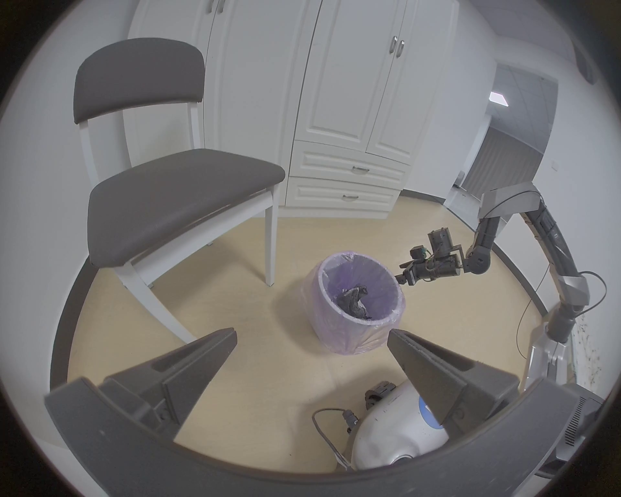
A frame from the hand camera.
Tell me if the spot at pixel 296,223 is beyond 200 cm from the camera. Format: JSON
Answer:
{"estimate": false}
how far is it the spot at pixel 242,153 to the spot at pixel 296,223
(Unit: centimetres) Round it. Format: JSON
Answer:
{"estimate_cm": 47}
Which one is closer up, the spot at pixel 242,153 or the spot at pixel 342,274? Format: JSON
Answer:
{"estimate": "spot at pixel 342,274"}
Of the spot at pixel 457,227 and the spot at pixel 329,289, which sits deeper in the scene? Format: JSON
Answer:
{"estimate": "spot at pixel 457,227"}
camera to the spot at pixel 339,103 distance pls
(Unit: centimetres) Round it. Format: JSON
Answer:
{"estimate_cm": 61}
